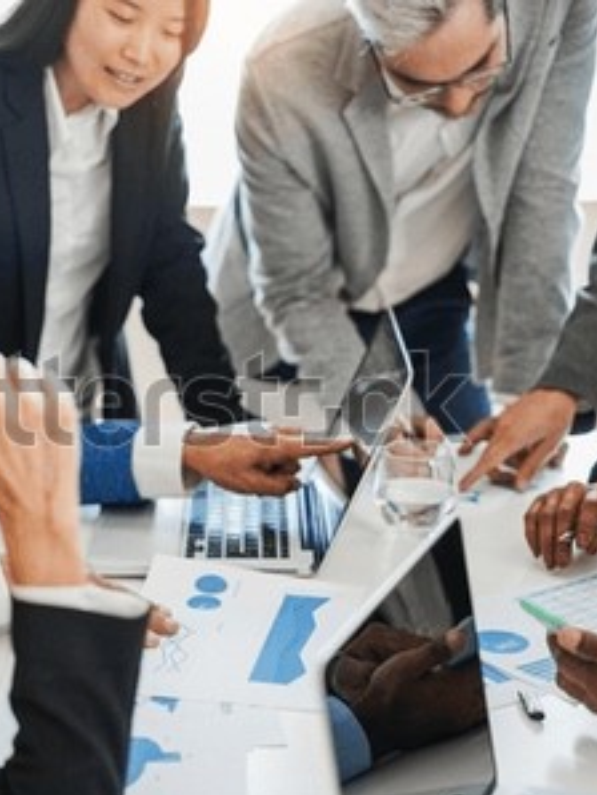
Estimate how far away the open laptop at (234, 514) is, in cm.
150.7
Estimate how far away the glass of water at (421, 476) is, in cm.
149.8
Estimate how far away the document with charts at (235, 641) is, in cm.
124.4
